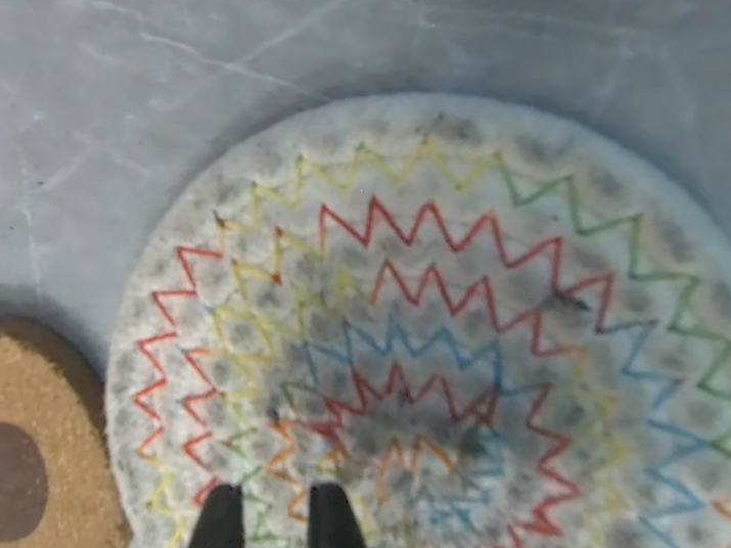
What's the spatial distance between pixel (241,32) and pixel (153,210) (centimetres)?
3.3
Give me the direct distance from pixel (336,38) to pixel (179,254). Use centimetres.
4.2
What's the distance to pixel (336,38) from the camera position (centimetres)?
10.0
